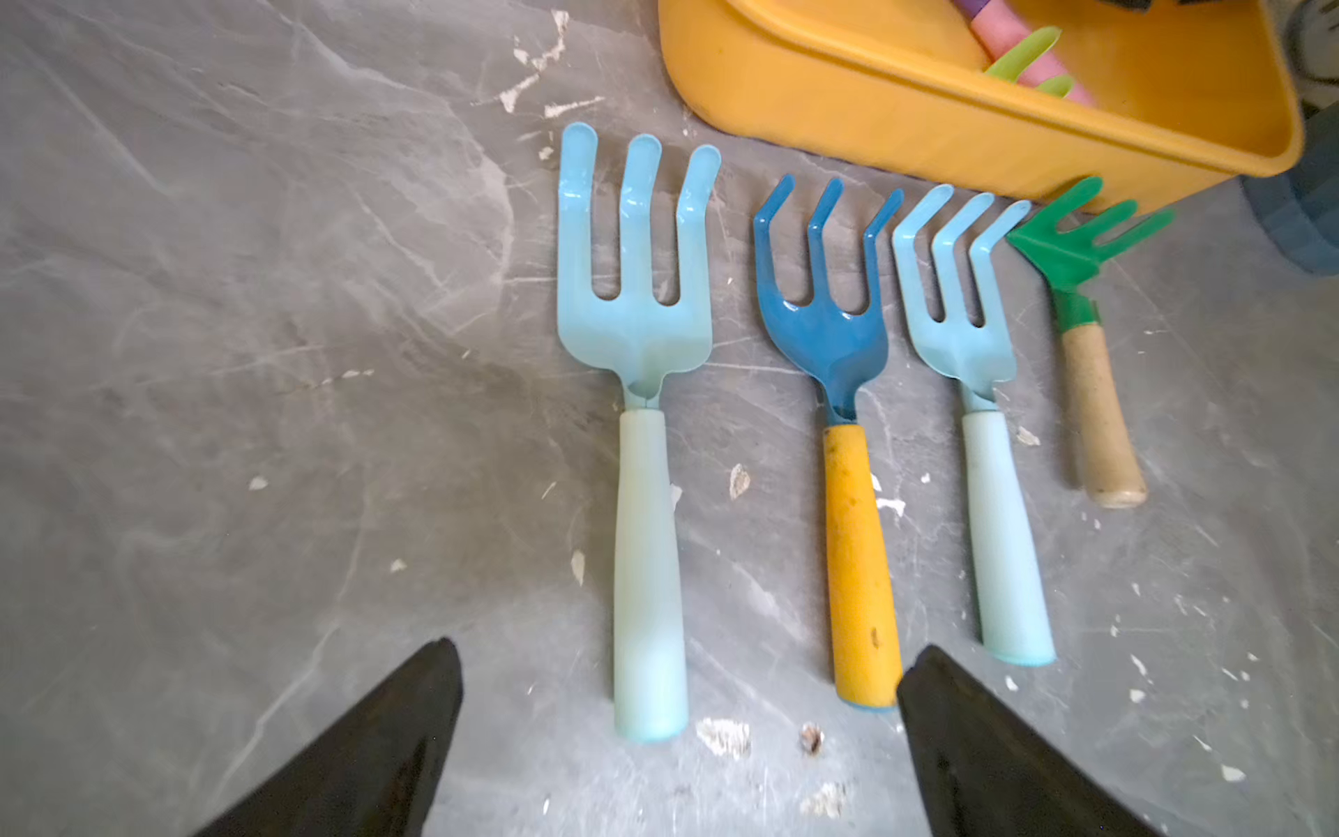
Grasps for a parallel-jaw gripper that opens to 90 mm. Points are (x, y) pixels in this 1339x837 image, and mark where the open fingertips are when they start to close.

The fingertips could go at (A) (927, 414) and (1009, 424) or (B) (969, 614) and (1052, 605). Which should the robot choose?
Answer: A

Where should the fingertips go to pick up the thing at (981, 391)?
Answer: [[922, 441], [1014, 439]]

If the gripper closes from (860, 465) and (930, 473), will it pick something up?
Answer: No

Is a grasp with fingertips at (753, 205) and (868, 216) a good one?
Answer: No

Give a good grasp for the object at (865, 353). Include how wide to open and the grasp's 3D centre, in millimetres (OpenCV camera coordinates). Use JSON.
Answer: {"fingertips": [[795, 416], [869, 424]], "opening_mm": 38, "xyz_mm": [72, 6, 210]}

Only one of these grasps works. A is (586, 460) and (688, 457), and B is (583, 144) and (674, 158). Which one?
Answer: A

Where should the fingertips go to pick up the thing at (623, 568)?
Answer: [[587, 421], [683, 421]]

